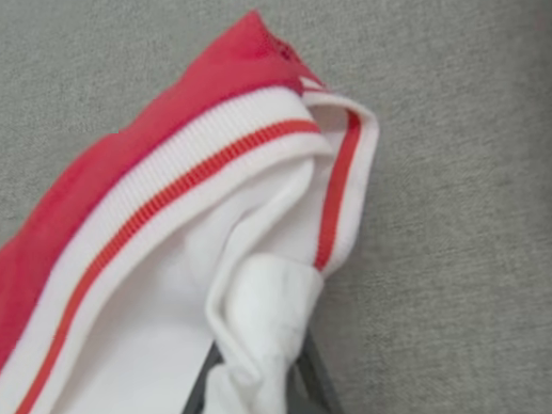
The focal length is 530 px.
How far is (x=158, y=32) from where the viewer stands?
22.1 centimetres

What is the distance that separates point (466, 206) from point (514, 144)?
0.021 m

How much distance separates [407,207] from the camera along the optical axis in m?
0.140

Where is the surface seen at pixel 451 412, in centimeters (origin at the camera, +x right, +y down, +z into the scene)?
(3.8, 4.5, 11.0)

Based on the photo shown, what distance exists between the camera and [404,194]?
0.466ft

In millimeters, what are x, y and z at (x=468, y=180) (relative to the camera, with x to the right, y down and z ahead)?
(49, -6, 139)

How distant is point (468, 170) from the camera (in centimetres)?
14.1

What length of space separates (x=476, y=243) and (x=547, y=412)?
0.042 m

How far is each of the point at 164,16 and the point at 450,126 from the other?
5.21 inches

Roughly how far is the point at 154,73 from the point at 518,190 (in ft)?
0.448

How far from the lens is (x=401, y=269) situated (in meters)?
0.131

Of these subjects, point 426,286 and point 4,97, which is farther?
point 4,97

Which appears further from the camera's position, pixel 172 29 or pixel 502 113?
pixel 172 29

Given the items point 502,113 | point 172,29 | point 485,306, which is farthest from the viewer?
point 172,29

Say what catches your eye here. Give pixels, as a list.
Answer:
- red-striped cuff [213, 159]

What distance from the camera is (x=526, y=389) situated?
0.356ft

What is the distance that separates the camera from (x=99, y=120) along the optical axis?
202mm

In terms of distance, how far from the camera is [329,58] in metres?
0.179
